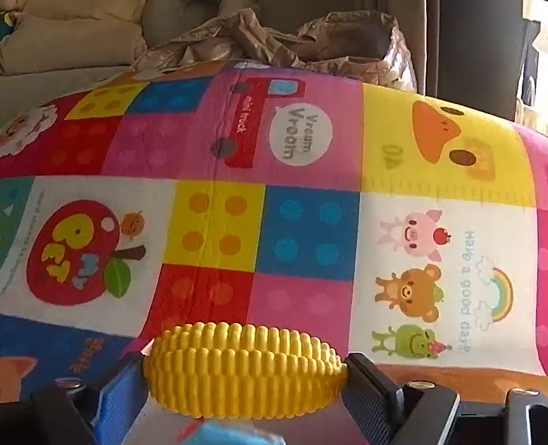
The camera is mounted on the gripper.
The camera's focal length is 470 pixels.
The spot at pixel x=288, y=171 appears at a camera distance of 0.517 metres.
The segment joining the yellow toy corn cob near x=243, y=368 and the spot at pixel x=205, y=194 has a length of 0.413 metres.
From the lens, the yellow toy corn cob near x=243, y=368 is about 0.115 metres away.
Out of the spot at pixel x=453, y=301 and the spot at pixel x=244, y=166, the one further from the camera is the spot at pixel x=244, y=166.
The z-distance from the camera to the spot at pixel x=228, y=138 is 0.542 metres.
